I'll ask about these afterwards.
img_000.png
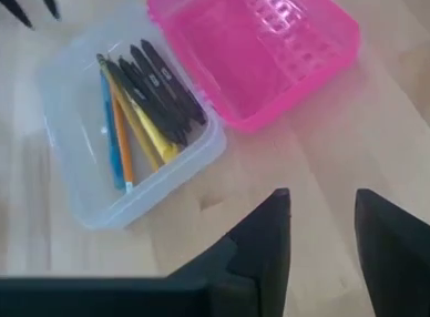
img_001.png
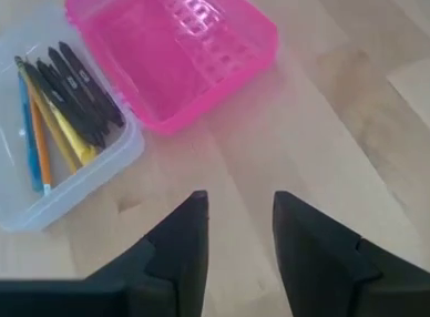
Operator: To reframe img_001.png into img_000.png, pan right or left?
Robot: left
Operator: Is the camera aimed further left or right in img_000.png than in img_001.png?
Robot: left
